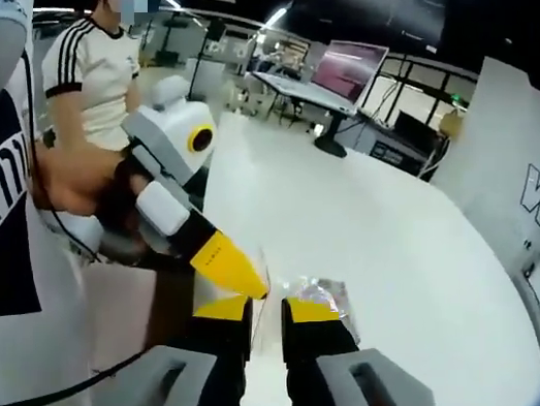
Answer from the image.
Query: Please report the distance between the lens and the spot at column 336, row 198. Use mm. Tell me briefly.
Result: 382 mm.
Query: What's nearer the camera in this picture, the spot at column 391, row 60 or the spot at column 241, row 270? Tell me briefly.
Result: That's the spot at column 241, row 270.
Query: Please compare the spot at column 310, row 233 and the spot at column 275, row 303 and say which is nearer to the camera. Tell me briefly.
Result: That's the spot at column 275, row 303.
Query: Camera-to-spot at column 254, row 162 range? Use mm. Tell me briefly.
Result: 390 mm.
